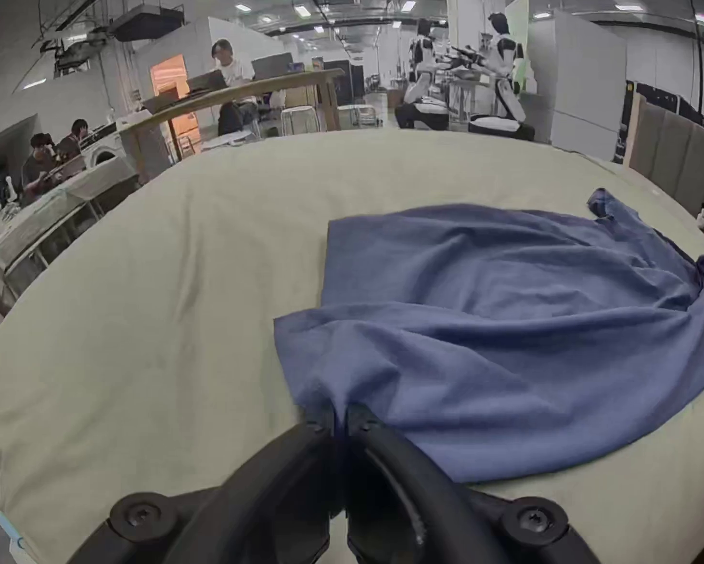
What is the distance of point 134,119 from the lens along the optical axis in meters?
1.515

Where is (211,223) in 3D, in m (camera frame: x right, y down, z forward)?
(-0.218, -0.093, 0.387)

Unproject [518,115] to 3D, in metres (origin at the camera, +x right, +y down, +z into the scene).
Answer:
(1.800, -1.779, 2.241)

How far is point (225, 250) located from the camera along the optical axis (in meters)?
0.321

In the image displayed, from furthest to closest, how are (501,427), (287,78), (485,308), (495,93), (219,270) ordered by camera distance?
1. (495,93)
2. (287,78)
3. (219,270)
4. (485,308)
5. (501,427)

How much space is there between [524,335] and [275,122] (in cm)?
303.4

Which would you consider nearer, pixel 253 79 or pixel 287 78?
pixel 287 78

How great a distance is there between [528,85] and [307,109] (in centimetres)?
265.8

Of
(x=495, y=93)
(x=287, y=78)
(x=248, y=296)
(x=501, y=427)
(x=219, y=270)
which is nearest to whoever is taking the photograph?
(x=501, y=427)

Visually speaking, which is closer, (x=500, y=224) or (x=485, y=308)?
(x=485, y=308)

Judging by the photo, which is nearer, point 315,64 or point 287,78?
point 287,78

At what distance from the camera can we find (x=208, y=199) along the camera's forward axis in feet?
1.565

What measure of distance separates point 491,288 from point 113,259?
0.541 m

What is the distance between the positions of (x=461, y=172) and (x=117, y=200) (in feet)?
6.738

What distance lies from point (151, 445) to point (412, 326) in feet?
0.674

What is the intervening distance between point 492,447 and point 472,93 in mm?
4015

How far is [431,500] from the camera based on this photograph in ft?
0.202

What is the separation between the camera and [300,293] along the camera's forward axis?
0.252 m

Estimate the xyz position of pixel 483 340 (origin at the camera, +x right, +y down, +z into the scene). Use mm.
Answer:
(89, 39, 168)

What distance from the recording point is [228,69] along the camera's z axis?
68.75 inches

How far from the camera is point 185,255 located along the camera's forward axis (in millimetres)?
320

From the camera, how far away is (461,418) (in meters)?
0.130

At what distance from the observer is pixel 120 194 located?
1364 mm
